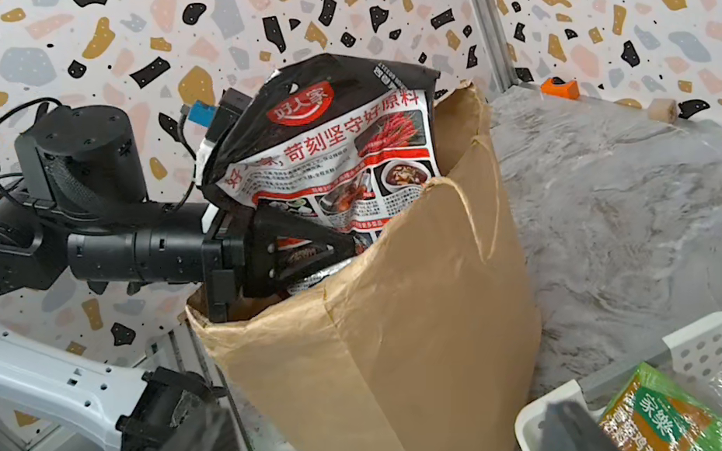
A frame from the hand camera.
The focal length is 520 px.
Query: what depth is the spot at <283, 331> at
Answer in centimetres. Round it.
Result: 36 cm
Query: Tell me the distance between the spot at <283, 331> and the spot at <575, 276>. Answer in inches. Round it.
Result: 16 in
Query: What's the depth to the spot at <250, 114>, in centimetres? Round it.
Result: 35 cm
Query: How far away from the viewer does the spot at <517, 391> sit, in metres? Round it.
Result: 0.51 m
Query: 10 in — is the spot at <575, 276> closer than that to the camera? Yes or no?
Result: no
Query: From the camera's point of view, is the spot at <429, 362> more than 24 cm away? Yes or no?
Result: yes
